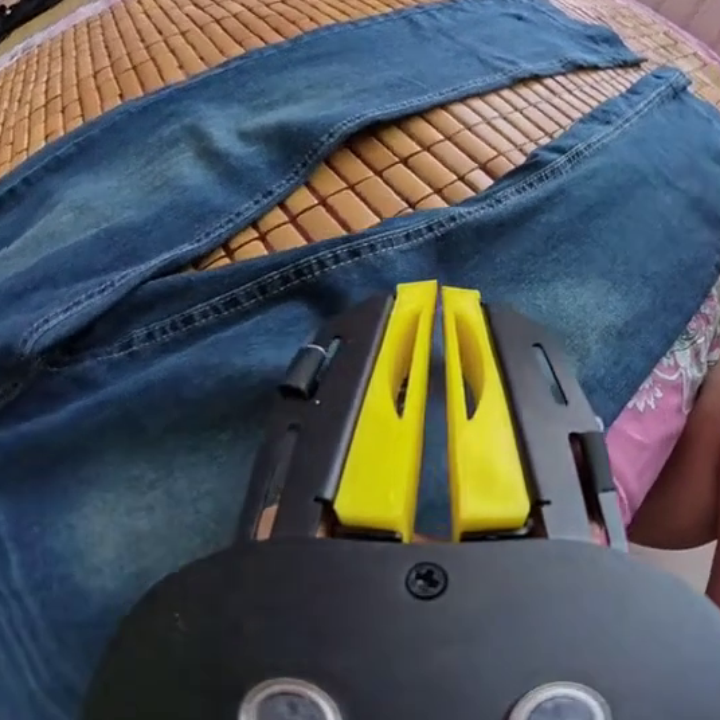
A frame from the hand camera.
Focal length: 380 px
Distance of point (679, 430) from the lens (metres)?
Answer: approx. 0.227 metres
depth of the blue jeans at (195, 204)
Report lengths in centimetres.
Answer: approx. 26.1 centimetres
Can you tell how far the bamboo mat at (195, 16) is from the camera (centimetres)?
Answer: approx. 37.6 centimetres
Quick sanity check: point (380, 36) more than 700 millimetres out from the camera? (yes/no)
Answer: no
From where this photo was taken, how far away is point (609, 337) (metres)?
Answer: approx. 0.218 metres
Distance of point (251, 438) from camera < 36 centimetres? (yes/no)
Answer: yes
